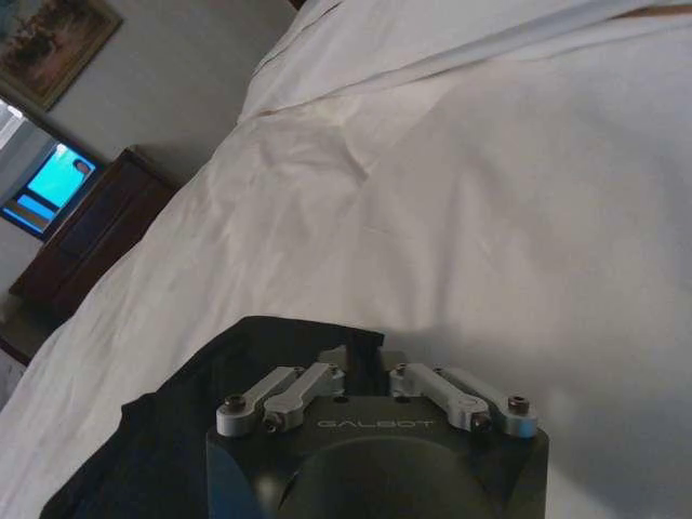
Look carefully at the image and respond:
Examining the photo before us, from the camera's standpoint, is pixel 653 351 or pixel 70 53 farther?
pixel 70 53

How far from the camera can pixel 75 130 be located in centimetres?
287.3

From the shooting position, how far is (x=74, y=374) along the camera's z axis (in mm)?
731

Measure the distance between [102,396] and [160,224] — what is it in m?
0.68

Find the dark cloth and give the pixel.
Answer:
(183,431)

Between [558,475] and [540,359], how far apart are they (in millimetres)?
43

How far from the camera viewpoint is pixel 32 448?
64.7cm

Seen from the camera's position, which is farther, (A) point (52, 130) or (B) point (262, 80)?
(A) point (52, 130)

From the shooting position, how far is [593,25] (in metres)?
0.25

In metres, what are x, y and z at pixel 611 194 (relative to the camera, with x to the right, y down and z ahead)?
(0.123, -0.031, 0.192)

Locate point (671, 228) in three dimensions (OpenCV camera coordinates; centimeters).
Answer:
(12.9, -1.3, 16.4)

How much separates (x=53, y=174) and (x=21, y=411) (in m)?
2.39

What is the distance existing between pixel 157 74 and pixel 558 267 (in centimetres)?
336.6

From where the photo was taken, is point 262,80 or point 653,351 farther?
point 262,80

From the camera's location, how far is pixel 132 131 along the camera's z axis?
3.00m

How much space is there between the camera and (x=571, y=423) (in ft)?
0.50

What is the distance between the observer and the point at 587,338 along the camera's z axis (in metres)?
0.16

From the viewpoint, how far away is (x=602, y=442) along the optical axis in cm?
14.3
